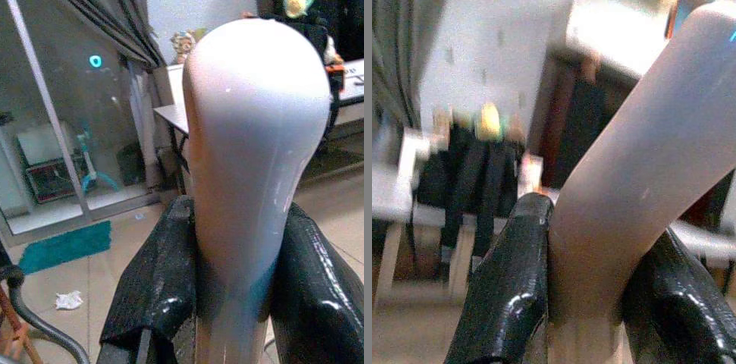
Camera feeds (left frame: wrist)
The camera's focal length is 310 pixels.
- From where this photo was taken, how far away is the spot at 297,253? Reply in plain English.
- Approximately 6.4 centimeters.
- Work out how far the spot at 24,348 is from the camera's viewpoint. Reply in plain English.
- It's about 90.1 centimeters away.
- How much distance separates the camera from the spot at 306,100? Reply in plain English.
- Roughly 5.9 centimeters.
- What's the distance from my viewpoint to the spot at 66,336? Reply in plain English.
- Around 105.3 centimeters.
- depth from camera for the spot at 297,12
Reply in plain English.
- 74.0 centimeters or so.
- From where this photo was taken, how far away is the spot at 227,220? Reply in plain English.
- I'd say 6.0 centimeters.
